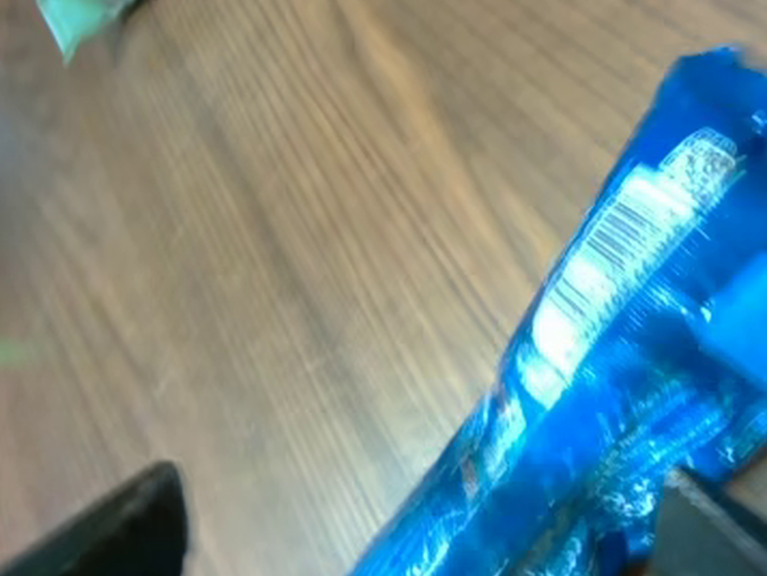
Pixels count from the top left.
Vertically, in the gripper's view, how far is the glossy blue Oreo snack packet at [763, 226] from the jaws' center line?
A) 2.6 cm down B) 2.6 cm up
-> B
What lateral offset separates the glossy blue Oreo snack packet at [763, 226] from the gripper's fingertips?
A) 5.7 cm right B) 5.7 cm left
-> A
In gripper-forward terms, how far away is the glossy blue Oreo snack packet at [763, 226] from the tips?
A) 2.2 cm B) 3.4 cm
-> B
